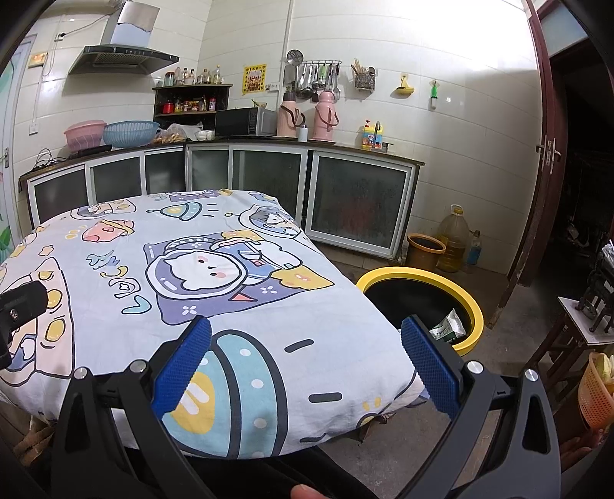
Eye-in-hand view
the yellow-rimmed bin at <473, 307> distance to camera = 384 mm
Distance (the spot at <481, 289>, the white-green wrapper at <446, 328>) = 1386 mm
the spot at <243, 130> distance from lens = 1689 mm
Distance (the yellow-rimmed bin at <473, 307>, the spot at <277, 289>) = 392 mm
